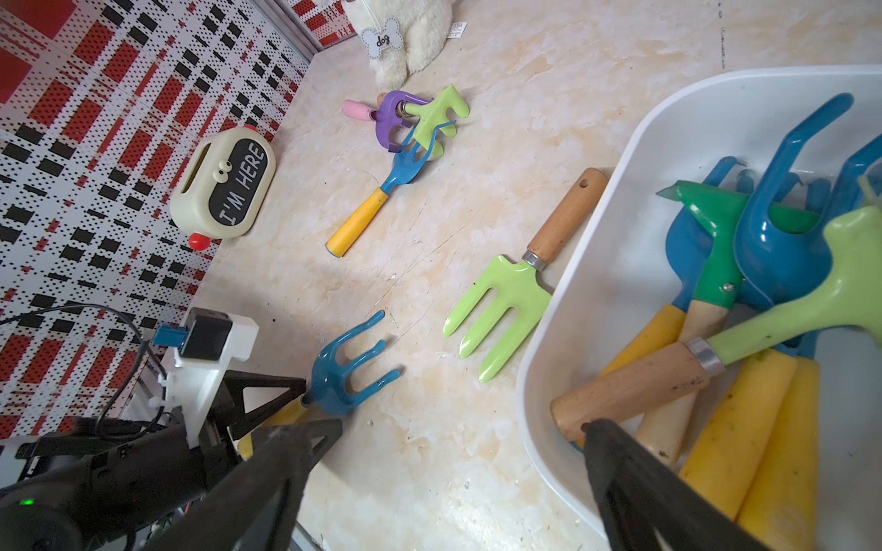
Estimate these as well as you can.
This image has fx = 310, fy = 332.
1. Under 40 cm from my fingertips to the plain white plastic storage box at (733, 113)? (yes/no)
Yes
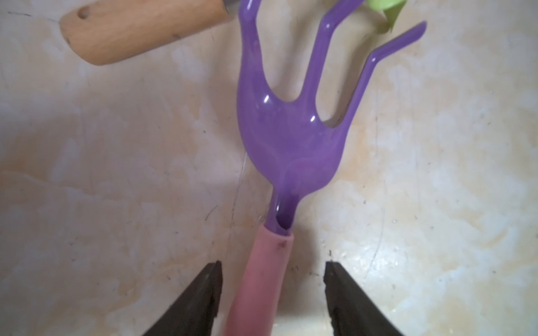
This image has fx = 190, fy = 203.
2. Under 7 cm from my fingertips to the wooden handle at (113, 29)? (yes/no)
No
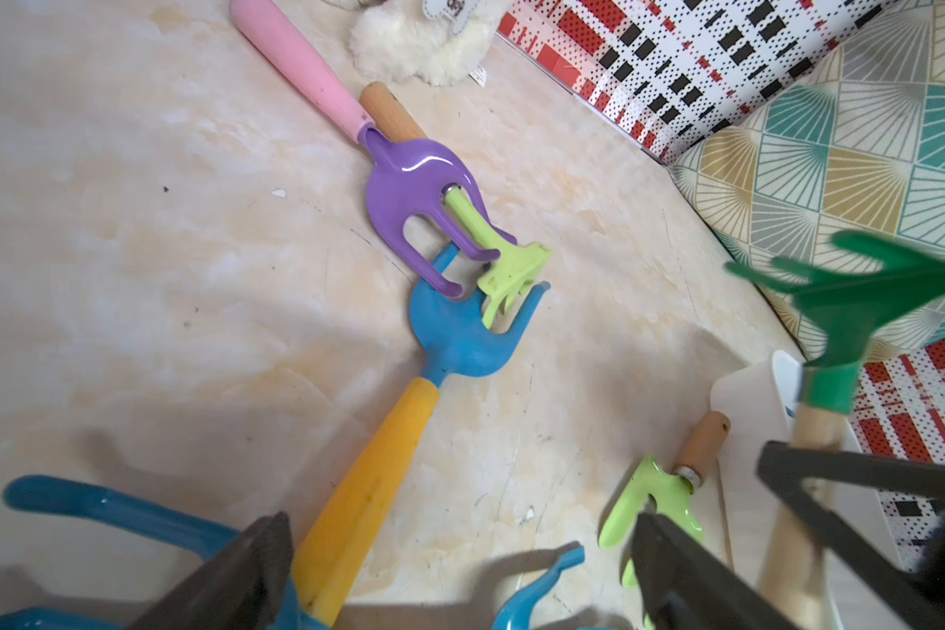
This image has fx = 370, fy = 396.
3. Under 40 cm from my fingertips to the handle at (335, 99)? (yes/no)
Yes
